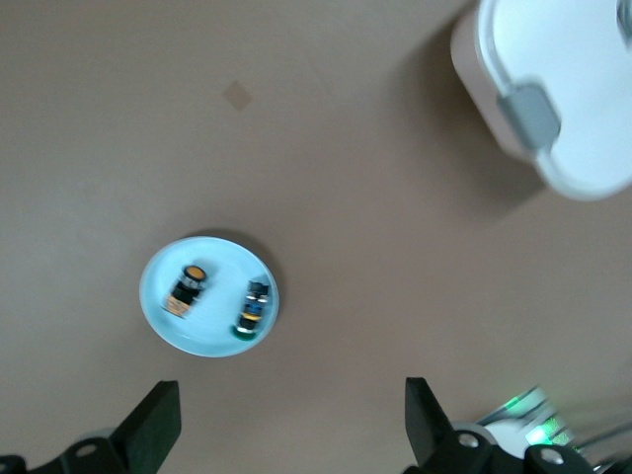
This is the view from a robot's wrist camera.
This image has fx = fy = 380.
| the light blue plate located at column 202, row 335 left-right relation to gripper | Left |
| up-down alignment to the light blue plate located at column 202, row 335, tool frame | 11cm down |
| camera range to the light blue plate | 56cm |
